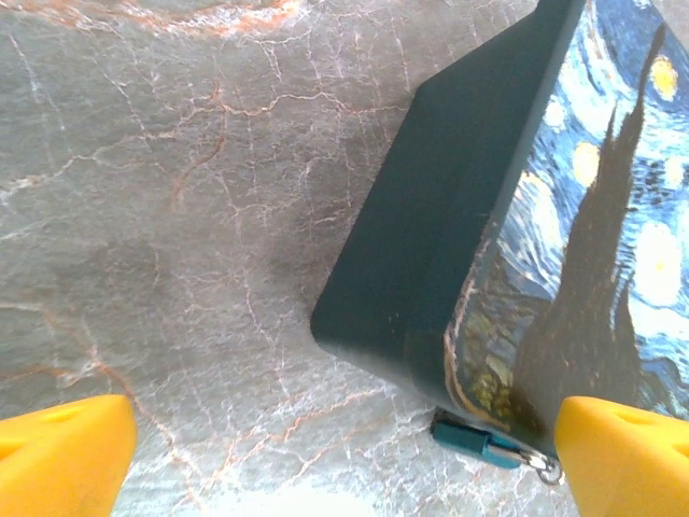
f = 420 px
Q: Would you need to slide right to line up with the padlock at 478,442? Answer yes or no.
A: yes
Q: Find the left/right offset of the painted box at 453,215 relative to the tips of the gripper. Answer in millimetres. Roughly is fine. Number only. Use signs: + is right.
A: 25
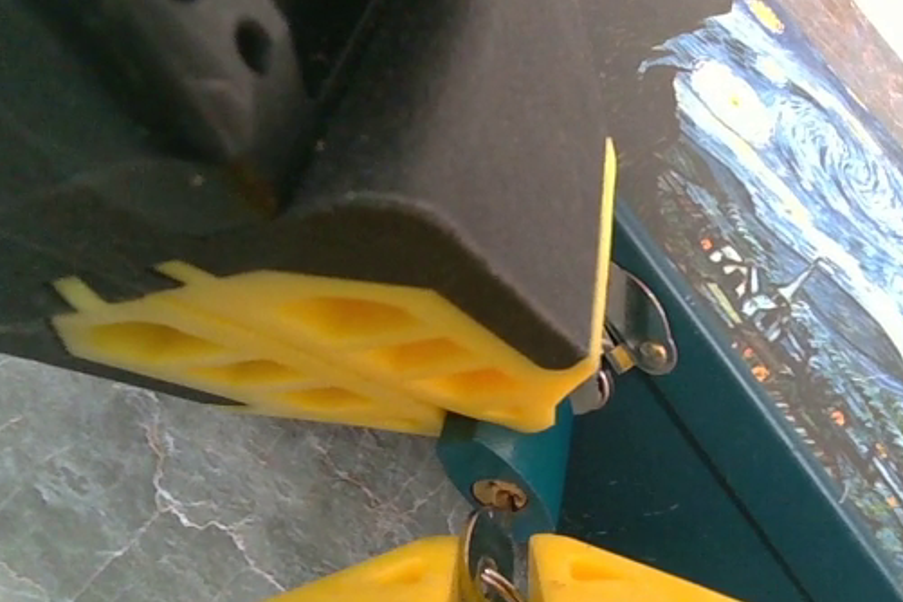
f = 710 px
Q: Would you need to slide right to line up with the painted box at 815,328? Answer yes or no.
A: yes
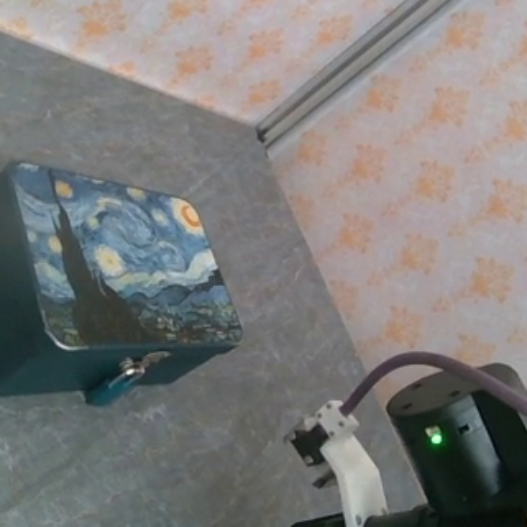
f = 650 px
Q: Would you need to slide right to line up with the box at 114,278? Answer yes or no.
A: no
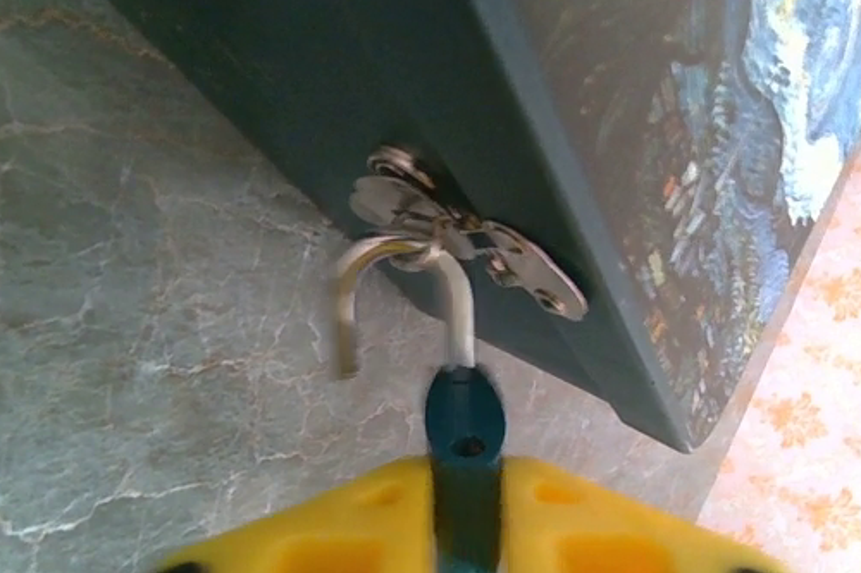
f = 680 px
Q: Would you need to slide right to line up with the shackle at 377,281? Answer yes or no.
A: no
